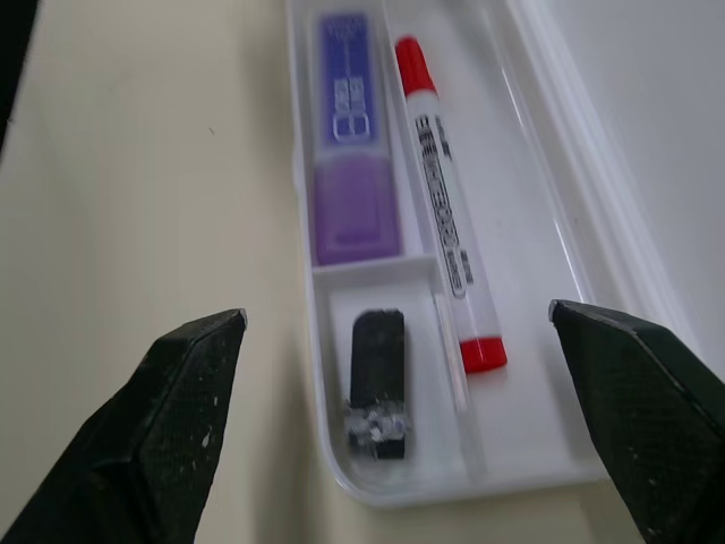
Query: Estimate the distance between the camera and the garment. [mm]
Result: garment not found
Query: Point to the red marker, then give the depth in mm.
Result: column 444, row 227, 148 mm
Query: From this vantage point, how far off is the spot at column 259, row 164 in mm?
Result: 167
Query: depth from camera for the purple marker
[mm]
Result: 149
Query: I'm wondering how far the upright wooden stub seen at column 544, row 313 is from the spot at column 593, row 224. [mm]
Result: no upright wooden stub visible
